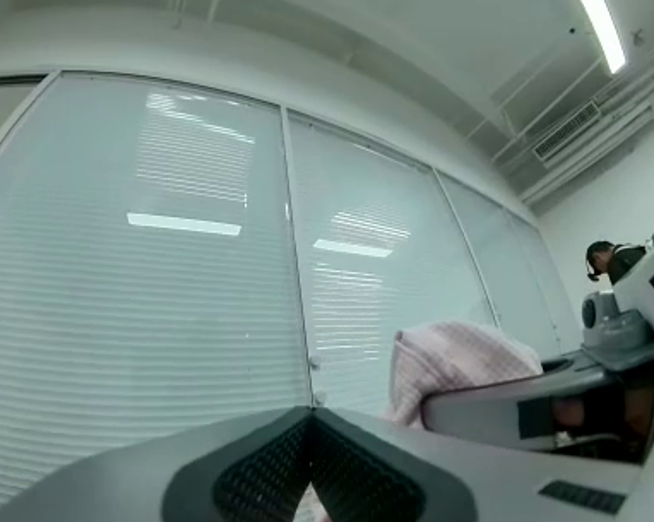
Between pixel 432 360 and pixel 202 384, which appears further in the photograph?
pixel 202 384

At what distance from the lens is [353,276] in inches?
35.12

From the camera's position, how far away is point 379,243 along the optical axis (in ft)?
3.431

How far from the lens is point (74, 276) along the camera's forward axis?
1.536 feet

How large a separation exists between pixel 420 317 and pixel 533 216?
3172mm

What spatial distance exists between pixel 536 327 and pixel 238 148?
212.0cm

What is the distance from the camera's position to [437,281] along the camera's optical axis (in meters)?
1.129

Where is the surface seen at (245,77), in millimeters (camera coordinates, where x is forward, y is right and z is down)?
(1240, -429, -1020)

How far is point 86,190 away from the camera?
0.571 metres

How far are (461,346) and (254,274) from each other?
2.108 ft

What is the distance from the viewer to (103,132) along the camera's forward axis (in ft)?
2.226

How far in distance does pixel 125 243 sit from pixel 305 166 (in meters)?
0.750

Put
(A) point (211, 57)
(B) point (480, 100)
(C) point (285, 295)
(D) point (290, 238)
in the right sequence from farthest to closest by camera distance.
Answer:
(B) point (480, 100), (A) point (211, 57), (D) point (290, 238), (C) point (285, 295)

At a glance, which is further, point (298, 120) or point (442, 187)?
point (442, 187)

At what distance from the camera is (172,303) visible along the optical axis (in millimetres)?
565

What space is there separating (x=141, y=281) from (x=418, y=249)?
1088mm

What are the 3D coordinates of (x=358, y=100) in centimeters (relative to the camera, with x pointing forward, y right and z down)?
(176.1, 24.1, -118.5)

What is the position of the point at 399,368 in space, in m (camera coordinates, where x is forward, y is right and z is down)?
(0.140, 0.043, 0.062)

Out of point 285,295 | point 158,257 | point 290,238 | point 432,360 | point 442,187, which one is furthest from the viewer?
point 442,187

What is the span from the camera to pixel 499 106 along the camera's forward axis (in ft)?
7.749

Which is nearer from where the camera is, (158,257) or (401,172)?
(158,257)

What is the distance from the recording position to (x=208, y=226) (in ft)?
2.343

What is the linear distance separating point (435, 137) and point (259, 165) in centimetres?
190.8
